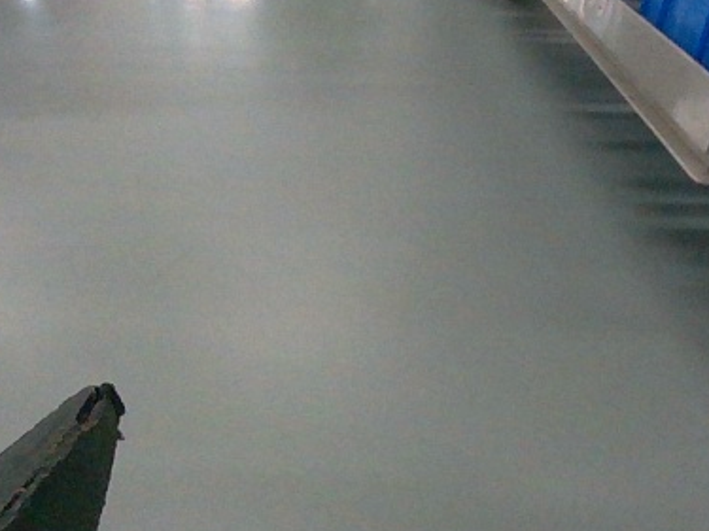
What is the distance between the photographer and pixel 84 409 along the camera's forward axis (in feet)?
0.308

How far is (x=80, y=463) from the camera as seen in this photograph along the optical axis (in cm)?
9.1

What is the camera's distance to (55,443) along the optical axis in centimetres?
8.7

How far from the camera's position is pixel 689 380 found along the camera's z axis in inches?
37.45

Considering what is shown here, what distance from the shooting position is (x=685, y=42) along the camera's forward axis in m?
0.935

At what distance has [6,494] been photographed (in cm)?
7.9

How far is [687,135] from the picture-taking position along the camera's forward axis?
84.4cm

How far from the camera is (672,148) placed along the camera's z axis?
885mm

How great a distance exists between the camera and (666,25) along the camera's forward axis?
3.243 feet
